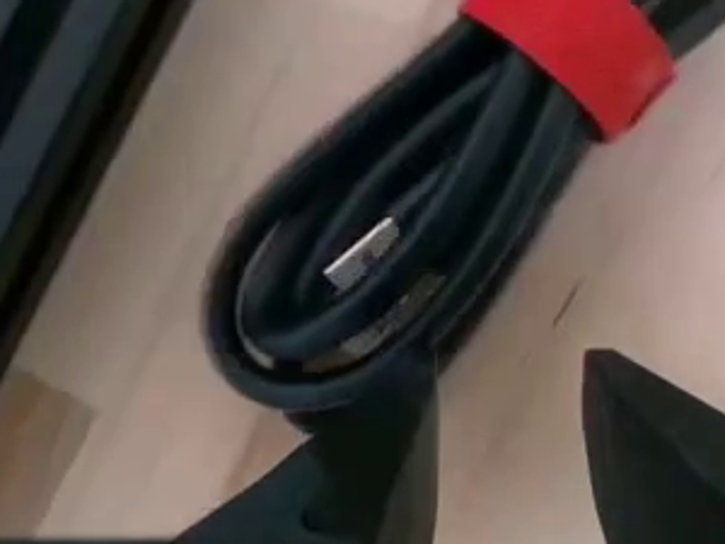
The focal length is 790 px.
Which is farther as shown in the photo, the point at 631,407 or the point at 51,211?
the point at 51,211

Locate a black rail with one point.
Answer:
(27, 126)

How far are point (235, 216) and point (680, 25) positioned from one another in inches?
2.69

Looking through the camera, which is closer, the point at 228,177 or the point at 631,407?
the point at 631,407

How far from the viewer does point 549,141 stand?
0.313 ft

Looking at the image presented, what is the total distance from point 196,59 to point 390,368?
0.181 ft

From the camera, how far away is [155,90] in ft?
0.391

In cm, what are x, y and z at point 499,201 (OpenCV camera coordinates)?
(1.7, -0.9, 9.8)

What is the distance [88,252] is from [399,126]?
52 millimetres

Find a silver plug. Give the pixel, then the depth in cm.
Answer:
[366,257], 10.7 cm

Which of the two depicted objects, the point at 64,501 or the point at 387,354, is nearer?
the point at 387,354

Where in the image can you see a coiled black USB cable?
[462,197]

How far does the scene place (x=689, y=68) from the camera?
0.112 meters

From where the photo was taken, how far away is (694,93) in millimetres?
112

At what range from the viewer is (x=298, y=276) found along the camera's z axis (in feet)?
0.357

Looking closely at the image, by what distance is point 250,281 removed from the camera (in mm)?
111

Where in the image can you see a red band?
(566, 30)

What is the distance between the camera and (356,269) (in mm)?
107

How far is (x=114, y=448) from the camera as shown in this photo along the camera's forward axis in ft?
0.405

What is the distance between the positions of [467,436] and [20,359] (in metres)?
0.069

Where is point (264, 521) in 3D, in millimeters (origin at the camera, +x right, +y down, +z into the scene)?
(-8, 20, 64)
